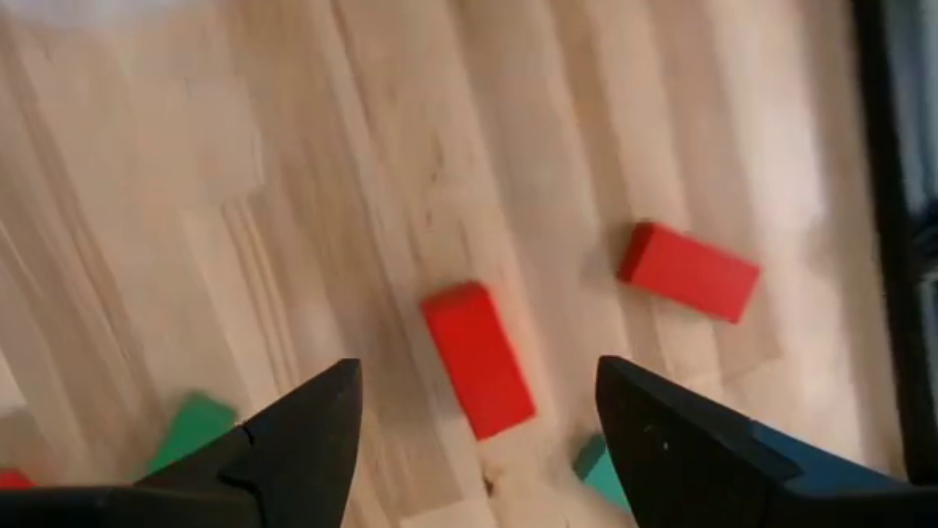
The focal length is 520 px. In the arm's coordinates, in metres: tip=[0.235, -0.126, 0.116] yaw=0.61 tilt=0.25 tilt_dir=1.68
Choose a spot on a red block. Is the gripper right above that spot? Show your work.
Red block: at (478, 359)
Where the gripper would land: (424, 289)
Gap right in the picture ≈ 0.021 m
Gap up in the picture ≈ -0.027 m
Picture right, in the arm's axes = (cos(yaw), sin(yaw)) = (cos(0.61), sin(0.61)) = (0.820, 0.573)
Picture up, in the arm's axes = (-sin(yaw), cos(yaw)) = (-0.573, 0.820)
Move = gap right · picture right + gap up · picture up = 0.021 · (0.820, 0.573) + (-0.027) · (-0.573, 0.820) = (0.033, -0.010) m
Target = tip + move = (0.235, -0.126) + (0.033, -0.010) = (0.268, -0.136) m
Length of the move = √(0.033² + (-0.010)²) = 0.034 m
Lined up (within 0.02 m)? 0.034 ≥ 0.02, so no
